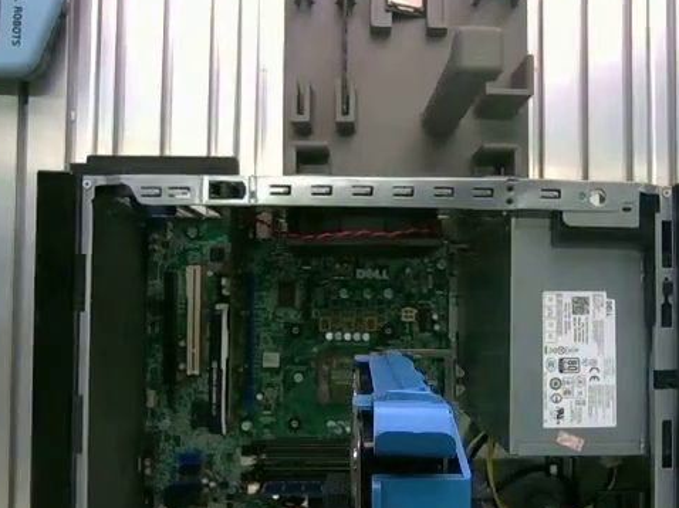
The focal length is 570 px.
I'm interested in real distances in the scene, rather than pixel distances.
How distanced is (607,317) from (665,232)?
5.8 centimetres

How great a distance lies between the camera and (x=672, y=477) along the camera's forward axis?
0.975ft

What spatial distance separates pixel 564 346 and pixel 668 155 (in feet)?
0.899

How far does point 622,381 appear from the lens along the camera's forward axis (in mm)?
311

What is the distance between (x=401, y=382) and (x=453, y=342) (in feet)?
0.968

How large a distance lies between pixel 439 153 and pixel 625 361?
0.235 metres

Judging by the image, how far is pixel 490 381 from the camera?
351mm

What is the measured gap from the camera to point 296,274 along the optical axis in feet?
1.505

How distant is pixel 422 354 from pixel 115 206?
0.813 ft

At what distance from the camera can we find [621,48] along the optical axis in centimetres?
49.4

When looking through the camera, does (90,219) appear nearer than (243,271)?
Yes

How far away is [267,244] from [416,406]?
342mm

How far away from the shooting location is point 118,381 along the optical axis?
373 millimetres

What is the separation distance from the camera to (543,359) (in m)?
0.313

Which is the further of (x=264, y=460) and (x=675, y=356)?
(x=264, y=460)

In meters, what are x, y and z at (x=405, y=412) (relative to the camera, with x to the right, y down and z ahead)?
(0.015, 0.036, 0.126)

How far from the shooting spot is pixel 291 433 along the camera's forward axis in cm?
44.9

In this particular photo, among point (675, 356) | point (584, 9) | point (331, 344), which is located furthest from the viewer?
point (584, 9)

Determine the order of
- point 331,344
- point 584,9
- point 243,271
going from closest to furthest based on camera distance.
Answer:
point 243,271 → point 331,344 → point 584,9

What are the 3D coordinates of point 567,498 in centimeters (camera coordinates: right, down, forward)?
(19.0, 20.4, 45.0)

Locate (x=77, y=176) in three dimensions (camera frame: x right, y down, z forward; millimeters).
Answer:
(-140, -41, 310)

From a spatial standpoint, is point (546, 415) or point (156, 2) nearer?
point (546, 415)

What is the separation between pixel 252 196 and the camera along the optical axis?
0.305 meters
